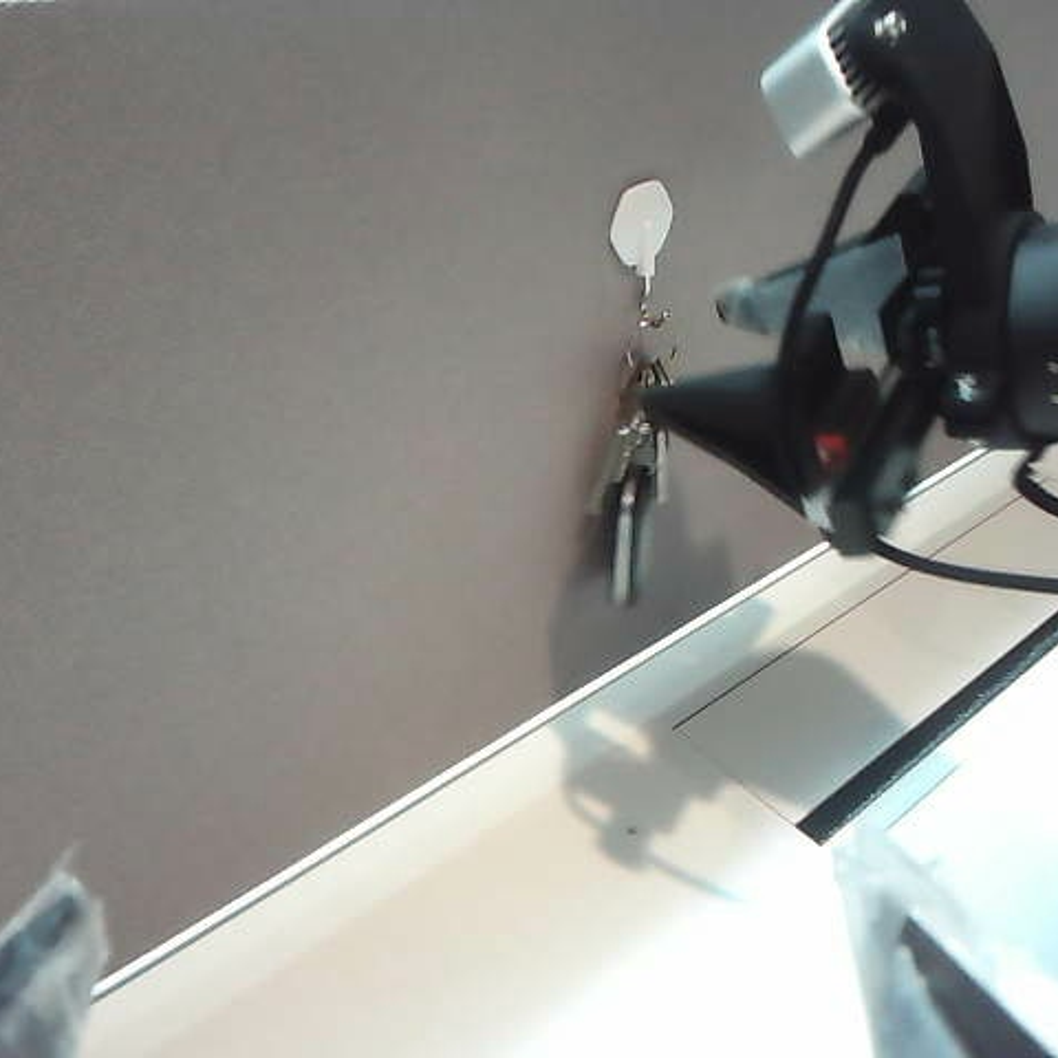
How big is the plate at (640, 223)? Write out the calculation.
Real size ≈ 3.2 cm
Opposite edges: (625, 265), (656, 180)
Apparent size = sqrt((656 - 625)^2 + (265 - 180)^2) = 90 px
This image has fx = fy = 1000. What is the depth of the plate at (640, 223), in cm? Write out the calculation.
Depth = focal length * real size / apparent size = 1000 * 3.2 / 90 = 35.6 cm
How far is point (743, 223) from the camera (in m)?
0.42
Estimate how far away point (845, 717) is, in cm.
50.9
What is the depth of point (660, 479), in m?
0.45
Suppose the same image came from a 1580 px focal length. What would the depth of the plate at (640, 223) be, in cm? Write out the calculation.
Depth = focal length * real size / apparent size = 1580 * 3.2 / 90 = 56.2 cm
